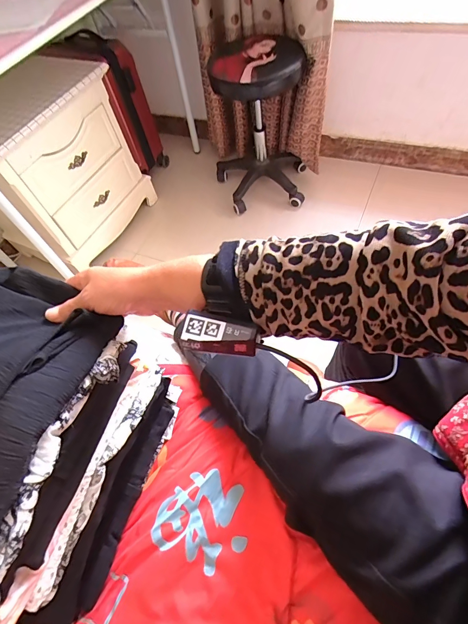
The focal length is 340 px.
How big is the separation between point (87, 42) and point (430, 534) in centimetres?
169.8

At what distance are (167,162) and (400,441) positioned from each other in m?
1.603

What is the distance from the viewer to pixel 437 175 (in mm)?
1414

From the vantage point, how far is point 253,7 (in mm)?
1100

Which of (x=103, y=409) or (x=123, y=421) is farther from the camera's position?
(x=123, y=421)

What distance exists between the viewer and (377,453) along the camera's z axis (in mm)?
359

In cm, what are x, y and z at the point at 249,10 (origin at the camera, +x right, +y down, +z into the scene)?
(5.0, -98.4, 110.6)

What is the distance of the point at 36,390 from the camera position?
11.67 inches

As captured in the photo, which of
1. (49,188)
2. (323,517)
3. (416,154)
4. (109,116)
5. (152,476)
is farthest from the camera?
(416,154)

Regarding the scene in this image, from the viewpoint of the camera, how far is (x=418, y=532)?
0.323m

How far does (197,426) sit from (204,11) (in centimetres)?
135.2

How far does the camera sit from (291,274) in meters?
0.276

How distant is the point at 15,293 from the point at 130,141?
124.2cm

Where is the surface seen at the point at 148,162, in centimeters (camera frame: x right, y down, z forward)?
(-38.6, -67.8, 153.5)

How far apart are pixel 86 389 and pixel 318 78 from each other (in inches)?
46.21

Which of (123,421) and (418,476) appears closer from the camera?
(418,476)

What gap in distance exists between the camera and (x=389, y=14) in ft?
3.381

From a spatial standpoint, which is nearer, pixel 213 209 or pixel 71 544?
pixel 71 544

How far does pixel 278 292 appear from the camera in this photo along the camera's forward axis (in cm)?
28.5

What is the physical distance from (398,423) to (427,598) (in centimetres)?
21.4

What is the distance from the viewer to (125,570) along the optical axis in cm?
41.9

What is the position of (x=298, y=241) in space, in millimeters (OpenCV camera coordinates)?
(55, -60, 286)

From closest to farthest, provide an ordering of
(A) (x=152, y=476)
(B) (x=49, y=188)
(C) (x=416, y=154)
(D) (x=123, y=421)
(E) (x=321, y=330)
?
(E) (x=321, y=330) → (D) (x=123, y=421) → (A) (x=152, y=476) → (B) (x=49, y=188) → (C) (x=416, y=154)
